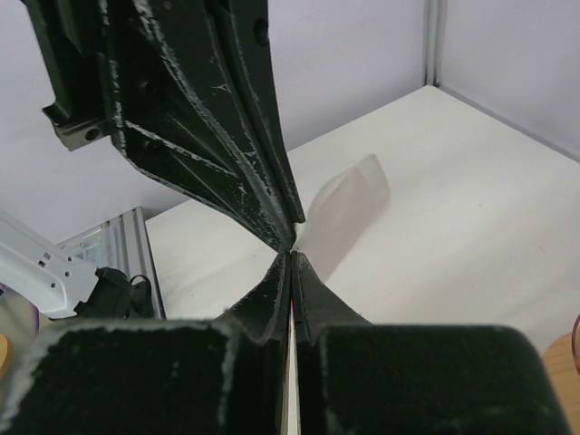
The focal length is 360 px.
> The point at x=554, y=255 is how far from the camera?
478 mm
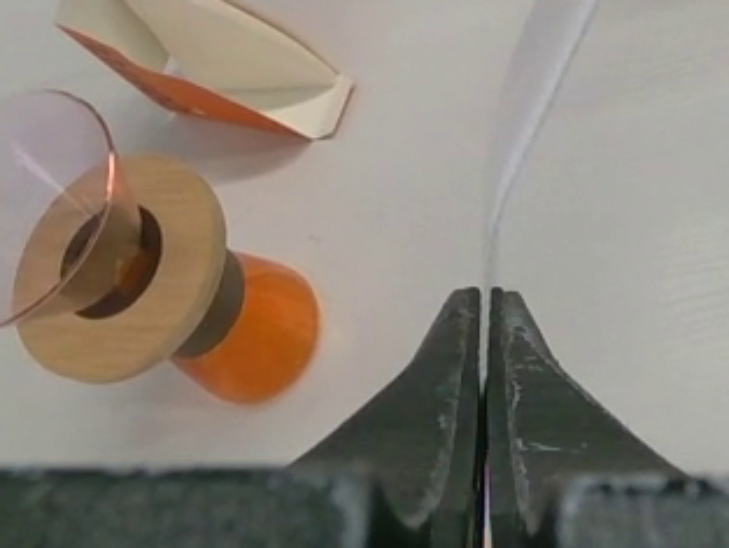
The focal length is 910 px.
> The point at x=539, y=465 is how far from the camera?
81 mm
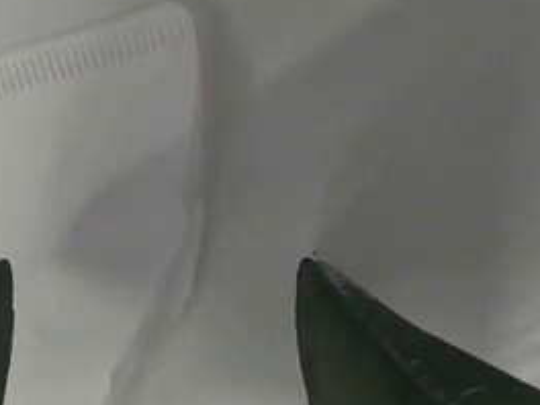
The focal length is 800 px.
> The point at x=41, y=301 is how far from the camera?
166 mm
